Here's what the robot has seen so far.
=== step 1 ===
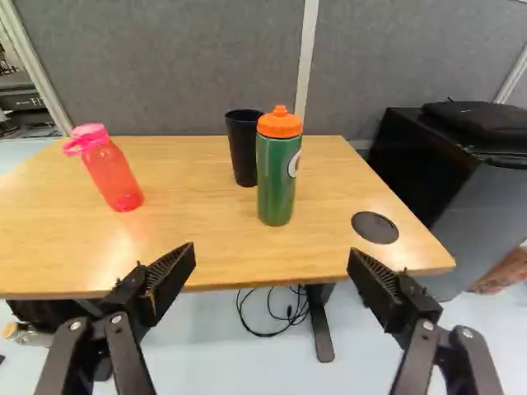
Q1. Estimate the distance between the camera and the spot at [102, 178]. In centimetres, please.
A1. 35.5 cm

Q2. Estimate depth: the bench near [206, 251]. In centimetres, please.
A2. 34.5 cm

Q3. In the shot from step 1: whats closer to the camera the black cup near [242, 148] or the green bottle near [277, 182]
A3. the green bottle

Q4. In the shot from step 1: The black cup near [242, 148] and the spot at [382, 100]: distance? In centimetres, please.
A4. 64.6 cm

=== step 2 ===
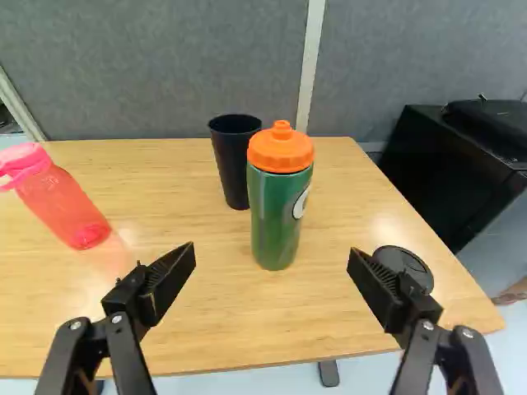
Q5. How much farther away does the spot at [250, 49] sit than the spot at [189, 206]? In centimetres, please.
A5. 11.9 cm

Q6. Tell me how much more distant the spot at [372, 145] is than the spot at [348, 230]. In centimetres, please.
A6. 37.8 cm

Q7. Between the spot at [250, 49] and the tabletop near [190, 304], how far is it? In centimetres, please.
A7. 61.2 cm

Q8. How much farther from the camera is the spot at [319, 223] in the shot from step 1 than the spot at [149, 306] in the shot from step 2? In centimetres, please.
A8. 29.2 cm

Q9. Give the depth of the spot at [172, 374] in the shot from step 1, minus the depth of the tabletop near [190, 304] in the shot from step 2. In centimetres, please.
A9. 45.1 cm

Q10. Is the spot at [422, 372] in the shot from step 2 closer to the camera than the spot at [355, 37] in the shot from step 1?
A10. yep

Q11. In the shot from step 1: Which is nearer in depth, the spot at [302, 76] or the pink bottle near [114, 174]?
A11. the pink bottle near [114, 174]

